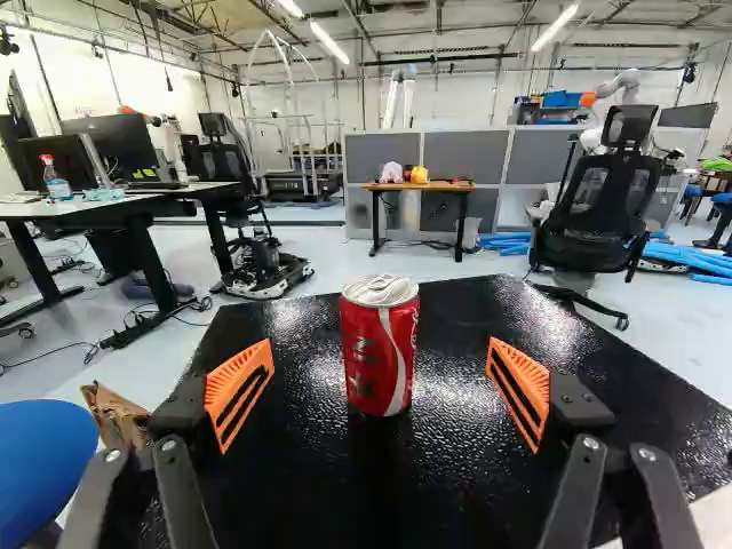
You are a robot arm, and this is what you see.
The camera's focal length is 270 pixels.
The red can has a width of 5.2 cm.
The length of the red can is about 11.1 cm.
